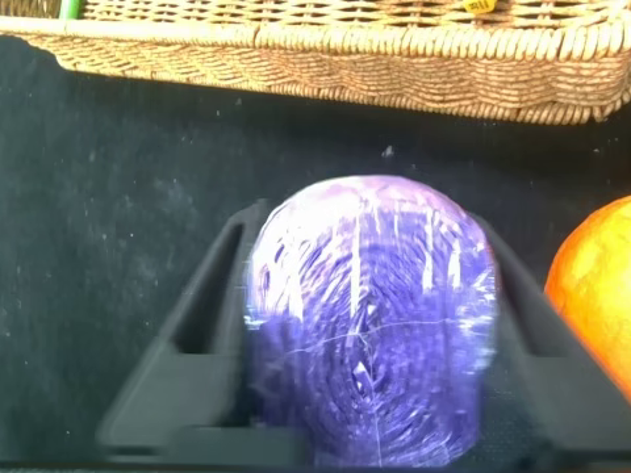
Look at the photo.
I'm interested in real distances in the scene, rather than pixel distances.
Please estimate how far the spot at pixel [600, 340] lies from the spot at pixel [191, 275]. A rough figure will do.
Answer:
0.21 metres
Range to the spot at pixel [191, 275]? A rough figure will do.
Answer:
0.26 metres
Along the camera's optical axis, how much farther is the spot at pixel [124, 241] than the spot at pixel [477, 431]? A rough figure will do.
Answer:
0.21 metres
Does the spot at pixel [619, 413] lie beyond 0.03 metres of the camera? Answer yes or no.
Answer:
Yes
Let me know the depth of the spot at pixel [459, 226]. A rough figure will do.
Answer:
0.08 metres
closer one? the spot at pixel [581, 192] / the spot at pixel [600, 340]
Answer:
The spot at pixel [600, 340]
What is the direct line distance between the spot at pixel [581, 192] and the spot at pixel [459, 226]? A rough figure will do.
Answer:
0.12 metres
